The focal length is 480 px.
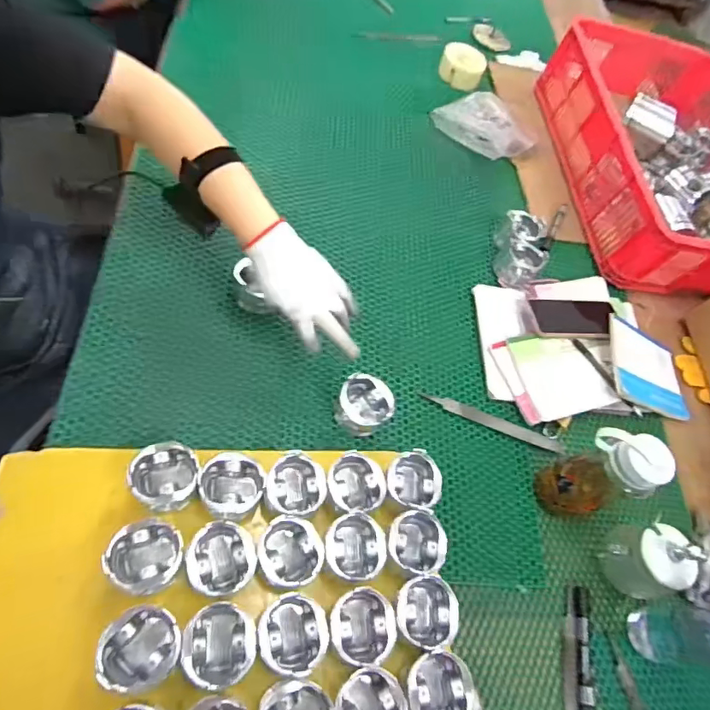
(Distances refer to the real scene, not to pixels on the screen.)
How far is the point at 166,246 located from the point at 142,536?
0.424m

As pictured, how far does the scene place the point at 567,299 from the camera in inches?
33.18

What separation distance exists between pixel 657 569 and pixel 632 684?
15.2 centimetres

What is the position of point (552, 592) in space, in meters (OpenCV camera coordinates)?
(0.261, 0.317, 0.624)

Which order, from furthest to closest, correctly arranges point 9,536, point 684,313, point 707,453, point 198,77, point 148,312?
point 198,77, point 684,313, point 707,453, point 148,312, point 9,536

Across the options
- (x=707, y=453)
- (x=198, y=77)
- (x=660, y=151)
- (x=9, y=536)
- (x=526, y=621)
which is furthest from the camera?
(x=198, y=77)

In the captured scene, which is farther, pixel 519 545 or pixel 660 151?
pixel 660 151

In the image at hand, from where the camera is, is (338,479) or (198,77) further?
(198,77)

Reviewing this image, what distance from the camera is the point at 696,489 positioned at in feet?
2.550

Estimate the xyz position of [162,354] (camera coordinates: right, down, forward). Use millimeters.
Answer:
(-257, 1, 639)

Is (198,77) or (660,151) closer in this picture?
(660,151)

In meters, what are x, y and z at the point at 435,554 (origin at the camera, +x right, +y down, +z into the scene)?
(0.091, 0.229, 0.536)

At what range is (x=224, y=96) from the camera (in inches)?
53.46

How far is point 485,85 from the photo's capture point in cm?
111.3

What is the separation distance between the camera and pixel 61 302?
2.593ft

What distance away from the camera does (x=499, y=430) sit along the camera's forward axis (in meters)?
0.707

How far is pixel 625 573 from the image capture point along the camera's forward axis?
0.620 m

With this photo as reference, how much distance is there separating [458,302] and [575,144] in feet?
1.586

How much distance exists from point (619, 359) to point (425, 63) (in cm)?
86.4

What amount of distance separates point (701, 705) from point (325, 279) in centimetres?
71.6

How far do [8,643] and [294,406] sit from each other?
0.389 m

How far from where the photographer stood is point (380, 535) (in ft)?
1.766

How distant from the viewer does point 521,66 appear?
115.6cm
